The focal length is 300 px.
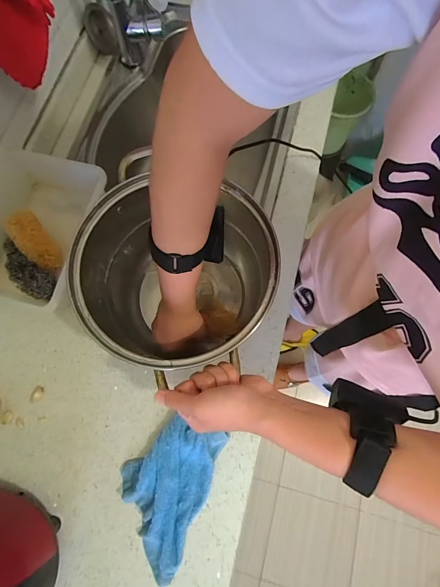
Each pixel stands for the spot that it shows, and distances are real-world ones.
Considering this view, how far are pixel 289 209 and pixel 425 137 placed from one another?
40.2cm

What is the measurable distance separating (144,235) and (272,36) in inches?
14.43

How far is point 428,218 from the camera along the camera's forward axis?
0.662 feet

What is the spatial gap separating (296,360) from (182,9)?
3.618ft

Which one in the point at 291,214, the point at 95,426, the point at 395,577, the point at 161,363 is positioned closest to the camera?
the point at 161,363

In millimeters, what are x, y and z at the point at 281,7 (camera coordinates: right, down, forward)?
(28, -132, 140)

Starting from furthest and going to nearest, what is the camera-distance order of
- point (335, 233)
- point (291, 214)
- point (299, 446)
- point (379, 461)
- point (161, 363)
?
point (291, 214)
point (335, 233)
point (161, 363)
point (299, 446)
point (379, 461)

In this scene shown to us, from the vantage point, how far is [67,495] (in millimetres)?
450

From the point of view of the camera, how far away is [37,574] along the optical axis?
364 mm

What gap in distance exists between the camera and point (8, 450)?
46.6 centimetres

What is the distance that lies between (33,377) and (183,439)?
0.269 meters

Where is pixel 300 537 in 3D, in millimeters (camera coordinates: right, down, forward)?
(309, 932, 1154)

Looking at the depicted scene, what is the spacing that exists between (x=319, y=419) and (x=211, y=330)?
22.0cm

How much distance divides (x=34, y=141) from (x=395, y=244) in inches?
25.56

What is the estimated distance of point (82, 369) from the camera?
0.498m

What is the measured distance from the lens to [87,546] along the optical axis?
433 millimetres

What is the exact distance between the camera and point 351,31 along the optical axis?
0.479 feet

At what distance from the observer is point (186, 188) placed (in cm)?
26.2

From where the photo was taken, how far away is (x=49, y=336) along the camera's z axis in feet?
1.691

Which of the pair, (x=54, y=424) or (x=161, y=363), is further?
(x=54, y=424)

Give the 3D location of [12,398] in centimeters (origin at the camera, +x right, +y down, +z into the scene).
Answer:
(-33.4, 16.9, 48.8)

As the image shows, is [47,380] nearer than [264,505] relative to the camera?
Yes

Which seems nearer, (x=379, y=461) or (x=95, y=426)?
(x=379, y=461)
